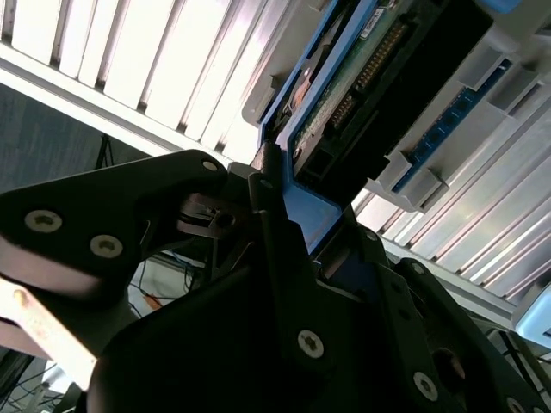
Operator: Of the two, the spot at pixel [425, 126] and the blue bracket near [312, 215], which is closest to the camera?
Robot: The blue bracket near [312, 215].
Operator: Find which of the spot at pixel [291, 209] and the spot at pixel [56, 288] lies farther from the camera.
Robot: The spot at pixel [291, 209].
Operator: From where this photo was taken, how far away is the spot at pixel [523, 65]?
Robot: About 276 millimeters.
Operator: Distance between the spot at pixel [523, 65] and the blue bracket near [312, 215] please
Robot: About 263 millimeters.
